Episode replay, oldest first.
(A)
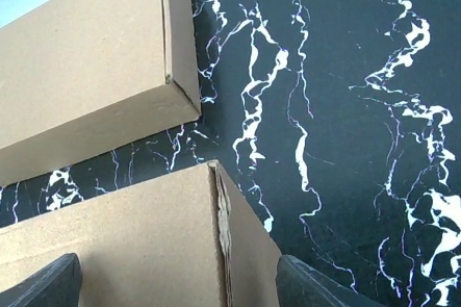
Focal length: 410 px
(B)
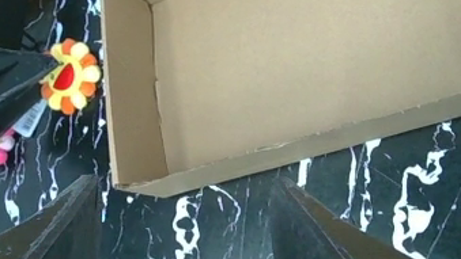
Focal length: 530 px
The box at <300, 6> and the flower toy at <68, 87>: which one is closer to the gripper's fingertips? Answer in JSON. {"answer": "box"}
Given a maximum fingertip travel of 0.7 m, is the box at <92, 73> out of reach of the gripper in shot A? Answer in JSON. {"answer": false}
